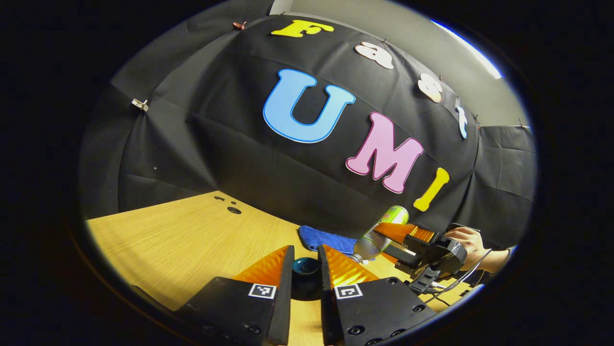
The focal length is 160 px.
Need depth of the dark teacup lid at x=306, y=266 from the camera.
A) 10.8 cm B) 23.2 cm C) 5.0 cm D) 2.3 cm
A)
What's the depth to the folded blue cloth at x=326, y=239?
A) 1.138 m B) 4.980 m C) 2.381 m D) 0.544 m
D)
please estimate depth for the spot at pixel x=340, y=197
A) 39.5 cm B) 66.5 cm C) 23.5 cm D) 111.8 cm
B)
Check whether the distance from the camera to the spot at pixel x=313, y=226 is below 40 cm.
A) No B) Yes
A)
